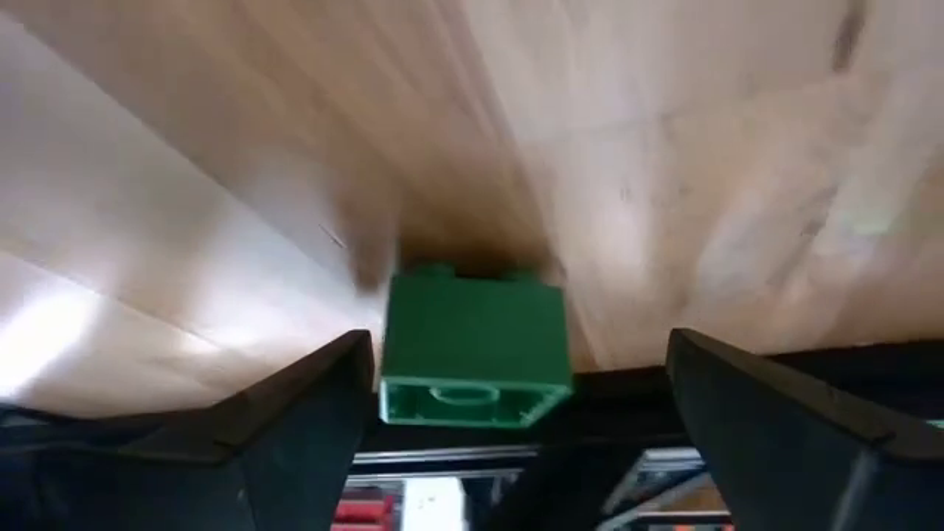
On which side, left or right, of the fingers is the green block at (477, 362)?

Left

